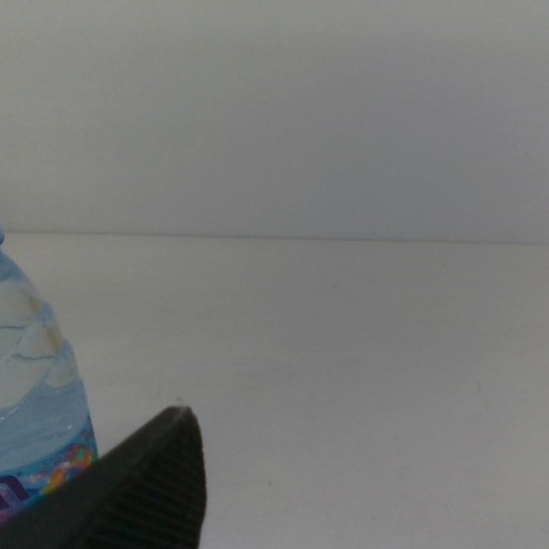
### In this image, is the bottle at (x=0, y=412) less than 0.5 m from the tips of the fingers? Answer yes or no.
yes

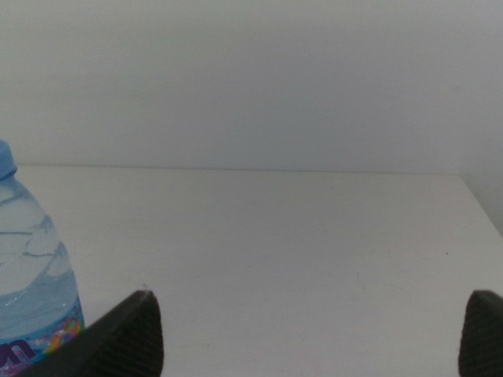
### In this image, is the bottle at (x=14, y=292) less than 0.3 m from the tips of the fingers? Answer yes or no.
yes

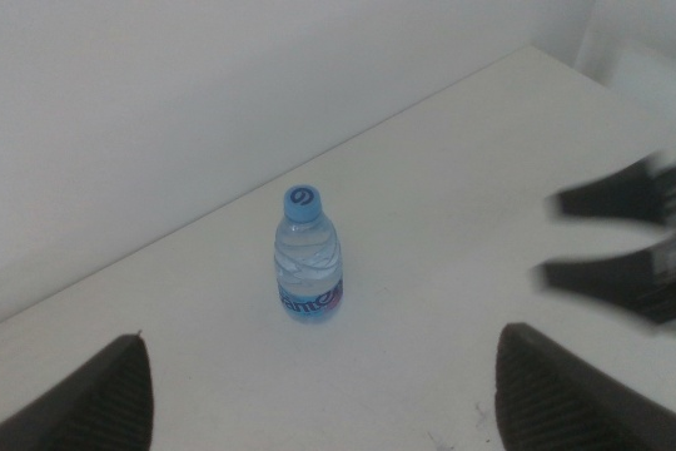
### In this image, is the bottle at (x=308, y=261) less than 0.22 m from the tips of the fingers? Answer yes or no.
no

